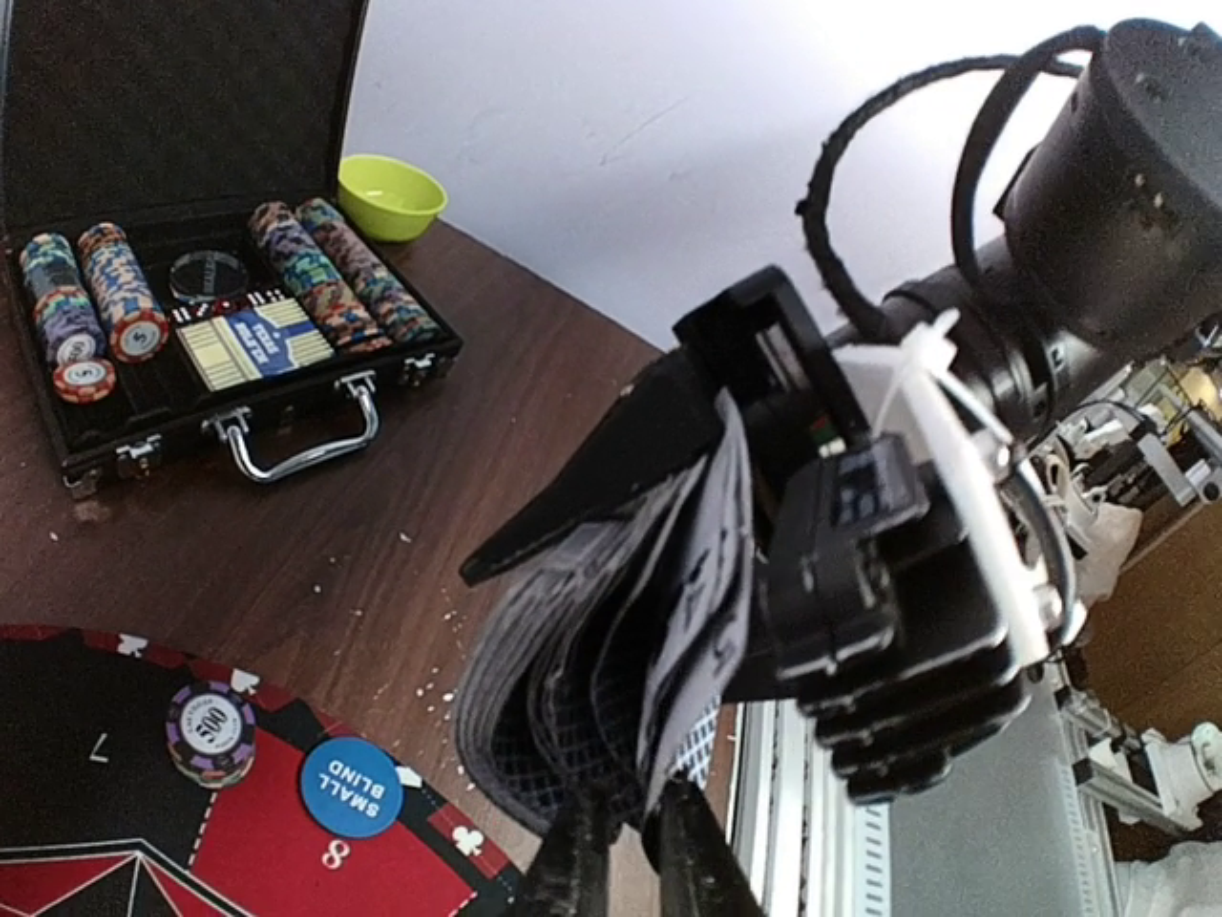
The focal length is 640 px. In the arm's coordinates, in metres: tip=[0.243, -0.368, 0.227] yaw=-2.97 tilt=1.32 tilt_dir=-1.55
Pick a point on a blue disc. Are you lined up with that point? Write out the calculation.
Blue disc: pixel (350, 778)
Where the gripper would land if lowered vertically: (635, 805)
Offset right in the picture ≈ -0.031 m
Offset up in the picture ≈ 0.062 m
Picture right, in the arm's axes = (cos(yaw), sin(yaw)) = (cos(-2.97), sin(-2.97)) = (-0.985, -0.171)
Picture up, in the arm's axes = (-sin(yaw), cos(yaw)) = (0.171, -0.985)
Move = offset right * picture right + offset up * picture up = -0.031 * (-0.985, -0.171) + 0.062 * (0.171, -0.985) = (0.041, -0.056) m
Goal = tip + move = (0.243, -0.368) + (0.041, -0.056) = (0.284, -0.424) m
Distance to move = sqrt(0.041^2 + (-0.056)^2) = 0.069 m
Lined up (within 0.02 m)? 0.069 >= 0.02, so no
